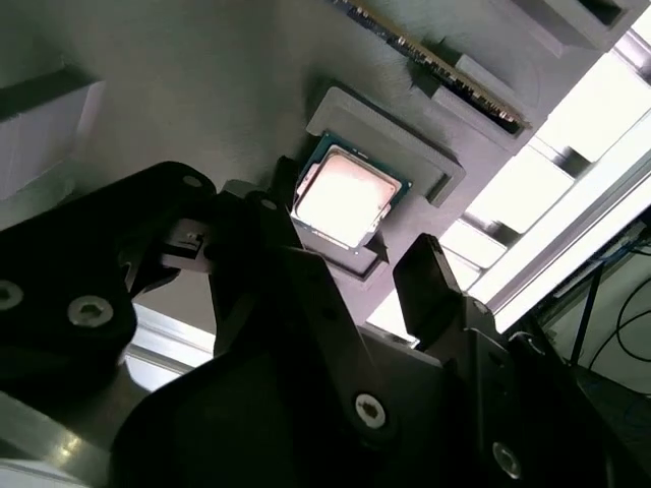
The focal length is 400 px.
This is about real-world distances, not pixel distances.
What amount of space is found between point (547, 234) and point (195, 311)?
171 mm

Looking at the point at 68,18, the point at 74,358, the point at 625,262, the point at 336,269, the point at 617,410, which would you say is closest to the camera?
the point at 74,358

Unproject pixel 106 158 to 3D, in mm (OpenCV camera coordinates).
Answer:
(-84, -32, 154)

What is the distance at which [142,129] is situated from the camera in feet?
0.486

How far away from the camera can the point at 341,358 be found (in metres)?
0.071

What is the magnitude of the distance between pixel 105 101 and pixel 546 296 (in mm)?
214

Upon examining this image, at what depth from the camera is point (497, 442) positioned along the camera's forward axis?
0.069 metres

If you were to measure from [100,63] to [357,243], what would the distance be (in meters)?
0.111

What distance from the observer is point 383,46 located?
0.437ft

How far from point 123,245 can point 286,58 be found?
0.087 m

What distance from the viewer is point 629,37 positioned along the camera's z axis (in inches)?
5.48

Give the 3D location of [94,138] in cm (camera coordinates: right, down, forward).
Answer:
(-8.7, -3.9, 15.0)

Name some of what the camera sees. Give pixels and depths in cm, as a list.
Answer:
- cpu (346, 195): 14.9 cm
- thin green-edged card (449, 64): 11.9 cm
- grey holder block (385, 130): 13.8 cm

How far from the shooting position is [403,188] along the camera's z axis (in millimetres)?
149

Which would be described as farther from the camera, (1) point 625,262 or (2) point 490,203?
(1) point 625,262

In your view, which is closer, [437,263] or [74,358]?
[74,358]

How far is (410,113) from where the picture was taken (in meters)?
0.145

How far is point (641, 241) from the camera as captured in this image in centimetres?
90.1
